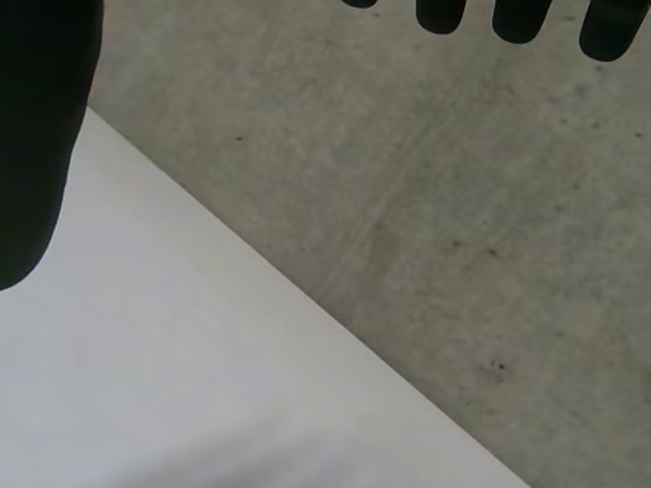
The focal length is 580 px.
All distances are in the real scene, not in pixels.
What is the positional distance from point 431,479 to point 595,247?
28.3 centimetres

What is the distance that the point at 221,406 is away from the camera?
0.37 m

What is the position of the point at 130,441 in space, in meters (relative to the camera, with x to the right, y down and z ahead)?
(-0.098, 0.099, 0.292)

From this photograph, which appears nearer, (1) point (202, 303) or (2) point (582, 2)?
(1) point (202, 303)

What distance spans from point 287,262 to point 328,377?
0.23 metres

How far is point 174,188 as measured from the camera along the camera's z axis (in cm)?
74.7

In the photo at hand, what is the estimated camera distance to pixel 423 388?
62.9cm

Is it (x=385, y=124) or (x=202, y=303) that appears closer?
(x=202, y=303)

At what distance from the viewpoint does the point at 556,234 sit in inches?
22.97

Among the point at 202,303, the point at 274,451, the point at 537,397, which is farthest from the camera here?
the point at 537,397

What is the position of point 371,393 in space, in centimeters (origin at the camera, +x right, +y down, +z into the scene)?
(4.2, 13.8, 53.9)

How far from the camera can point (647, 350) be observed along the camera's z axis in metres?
0.54

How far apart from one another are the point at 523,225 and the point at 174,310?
363 millimetres

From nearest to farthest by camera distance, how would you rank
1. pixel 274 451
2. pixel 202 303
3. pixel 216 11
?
pixel 274 451 → pixel 202 303 → pixel 216 11

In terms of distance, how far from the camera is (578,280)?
572 mm

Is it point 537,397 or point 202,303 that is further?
point 537,397

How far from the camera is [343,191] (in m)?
0.68

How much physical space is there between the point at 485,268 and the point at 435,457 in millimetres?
208

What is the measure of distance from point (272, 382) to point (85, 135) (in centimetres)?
44.5

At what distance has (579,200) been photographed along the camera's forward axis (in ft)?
1.89

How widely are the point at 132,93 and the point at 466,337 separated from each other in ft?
1.87

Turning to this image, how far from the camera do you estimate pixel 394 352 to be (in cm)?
64.6

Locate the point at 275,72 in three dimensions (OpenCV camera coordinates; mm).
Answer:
(-63, -217, 733)
